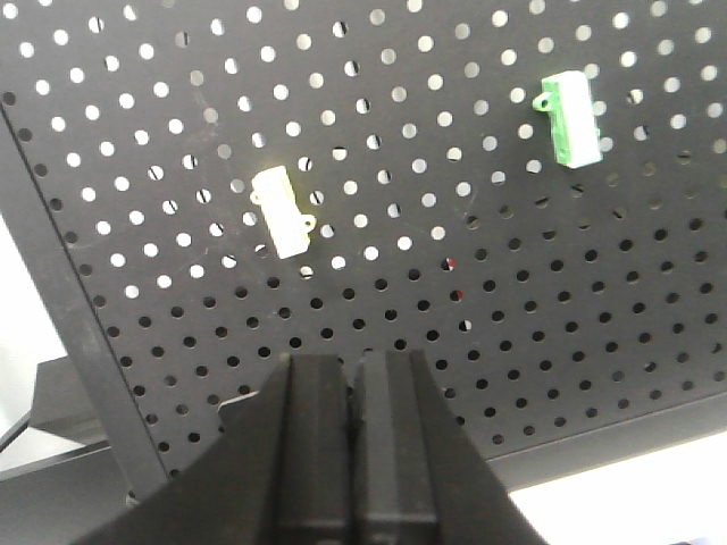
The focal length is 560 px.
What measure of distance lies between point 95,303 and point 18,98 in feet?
0.309

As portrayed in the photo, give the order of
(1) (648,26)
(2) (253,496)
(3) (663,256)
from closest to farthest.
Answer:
(2) (253,496) → (1) (648,26) → (3) (663,256)

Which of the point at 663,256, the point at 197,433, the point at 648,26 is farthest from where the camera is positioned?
the point at 197,433

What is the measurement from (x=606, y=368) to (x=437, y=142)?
0.136m

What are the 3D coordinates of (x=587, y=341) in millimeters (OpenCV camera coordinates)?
(112, 44, 266)

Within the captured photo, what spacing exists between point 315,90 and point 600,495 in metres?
0.232

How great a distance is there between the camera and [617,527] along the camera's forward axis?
0.857 ft

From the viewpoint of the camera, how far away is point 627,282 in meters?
0.260

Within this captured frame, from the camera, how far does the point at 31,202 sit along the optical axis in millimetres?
247

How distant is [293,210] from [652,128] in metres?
0.158

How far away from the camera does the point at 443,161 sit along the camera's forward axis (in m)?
0.244

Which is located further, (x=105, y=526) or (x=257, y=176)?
(x=257, y=176)

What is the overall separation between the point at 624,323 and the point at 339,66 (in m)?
0.176

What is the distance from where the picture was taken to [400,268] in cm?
25.6

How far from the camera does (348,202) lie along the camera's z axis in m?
0.248

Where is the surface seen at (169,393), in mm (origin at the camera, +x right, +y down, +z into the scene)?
(-87, 70, 269)

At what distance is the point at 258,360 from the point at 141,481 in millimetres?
88

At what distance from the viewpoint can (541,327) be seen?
0.264 meters

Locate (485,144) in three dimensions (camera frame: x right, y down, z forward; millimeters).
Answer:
(59, -45, 245)

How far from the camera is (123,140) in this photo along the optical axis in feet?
0.787

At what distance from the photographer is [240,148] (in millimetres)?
241

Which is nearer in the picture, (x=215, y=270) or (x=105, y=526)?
(x=105, y=526)

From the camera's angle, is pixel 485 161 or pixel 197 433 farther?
pixel 197 433
